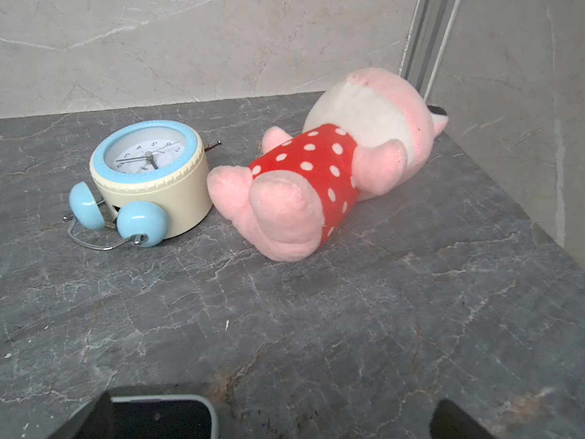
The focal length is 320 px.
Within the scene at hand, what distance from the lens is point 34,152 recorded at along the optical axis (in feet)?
1.042

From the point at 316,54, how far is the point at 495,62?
20.6 cm

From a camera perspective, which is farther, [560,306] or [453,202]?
[453,202]

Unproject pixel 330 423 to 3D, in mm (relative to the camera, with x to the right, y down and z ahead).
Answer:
(19, 99, 166)

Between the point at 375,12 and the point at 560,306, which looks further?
the point at 375,12

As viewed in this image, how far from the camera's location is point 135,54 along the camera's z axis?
37.9 cm

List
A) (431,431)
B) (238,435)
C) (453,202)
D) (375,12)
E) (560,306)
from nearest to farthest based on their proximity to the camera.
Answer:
(431,431) < (238,435) < (560,306) < (453,202) < (375,12)

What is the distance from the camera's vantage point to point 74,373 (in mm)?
174

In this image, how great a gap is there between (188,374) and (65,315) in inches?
3.65

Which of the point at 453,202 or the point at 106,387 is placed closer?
the point at 106,387

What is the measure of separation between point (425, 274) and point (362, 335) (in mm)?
69

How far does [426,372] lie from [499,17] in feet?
1.178

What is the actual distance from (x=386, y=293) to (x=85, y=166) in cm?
29.3

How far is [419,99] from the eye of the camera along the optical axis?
24.4 centimetres

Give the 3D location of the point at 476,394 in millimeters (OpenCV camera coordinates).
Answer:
(101, 90, 181)

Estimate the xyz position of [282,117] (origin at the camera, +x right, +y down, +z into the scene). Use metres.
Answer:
(-0.013, -0.112, 0.385)

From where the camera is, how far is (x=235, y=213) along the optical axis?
21.8 centimetres

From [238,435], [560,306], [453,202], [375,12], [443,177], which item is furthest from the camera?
[375,12]

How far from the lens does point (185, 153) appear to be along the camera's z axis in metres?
0.230

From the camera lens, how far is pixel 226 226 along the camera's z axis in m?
0.257

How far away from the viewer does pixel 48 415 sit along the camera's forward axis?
0.159 m

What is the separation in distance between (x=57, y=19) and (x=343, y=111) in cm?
33.4

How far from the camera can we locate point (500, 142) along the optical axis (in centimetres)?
37.1
